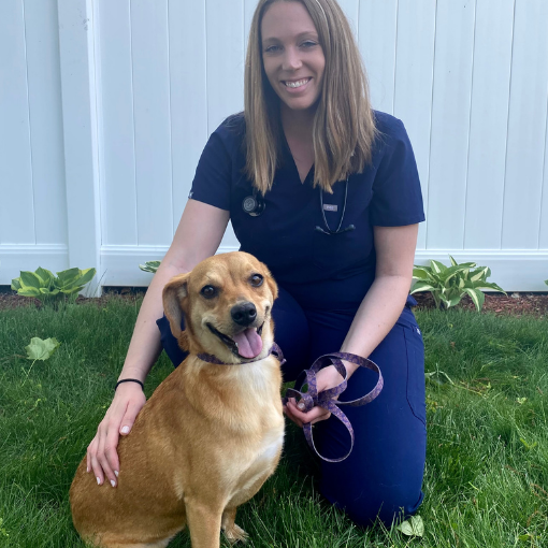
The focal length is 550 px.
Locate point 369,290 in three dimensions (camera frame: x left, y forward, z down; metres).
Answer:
(-0.42, 2.44, 0.07)

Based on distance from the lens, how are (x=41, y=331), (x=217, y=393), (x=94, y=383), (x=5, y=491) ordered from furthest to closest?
(x=41, y=331), (x=94, y=383), (x=5, y=491), (x=217, y=393)

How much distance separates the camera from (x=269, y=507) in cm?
210

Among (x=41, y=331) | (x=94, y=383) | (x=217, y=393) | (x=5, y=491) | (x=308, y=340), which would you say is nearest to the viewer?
(x=217, y=393)

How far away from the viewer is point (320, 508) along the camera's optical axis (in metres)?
2.12

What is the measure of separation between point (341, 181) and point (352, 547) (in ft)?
4.64

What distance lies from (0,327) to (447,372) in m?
2.82

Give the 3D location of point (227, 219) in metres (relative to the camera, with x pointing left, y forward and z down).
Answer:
(0.22, 2.56, -0.25)

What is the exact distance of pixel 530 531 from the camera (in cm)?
187

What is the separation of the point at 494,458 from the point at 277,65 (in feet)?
6.10

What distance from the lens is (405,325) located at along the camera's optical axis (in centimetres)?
251

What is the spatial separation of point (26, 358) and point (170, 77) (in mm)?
2455

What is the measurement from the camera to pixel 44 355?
3156 mm

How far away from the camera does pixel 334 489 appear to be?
2151 millimetres

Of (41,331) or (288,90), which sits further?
(41,331)

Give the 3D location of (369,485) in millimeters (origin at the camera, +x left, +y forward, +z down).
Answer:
(-358, 2071, 795)

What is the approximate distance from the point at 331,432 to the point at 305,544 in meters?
0.51

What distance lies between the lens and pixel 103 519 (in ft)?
5.93

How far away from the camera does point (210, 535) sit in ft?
5.40

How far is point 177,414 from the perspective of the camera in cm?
177

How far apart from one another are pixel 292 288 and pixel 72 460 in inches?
47.9

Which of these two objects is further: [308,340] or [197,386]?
[308,340]

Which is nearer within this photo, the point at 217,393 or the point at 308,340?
the point at 217,393
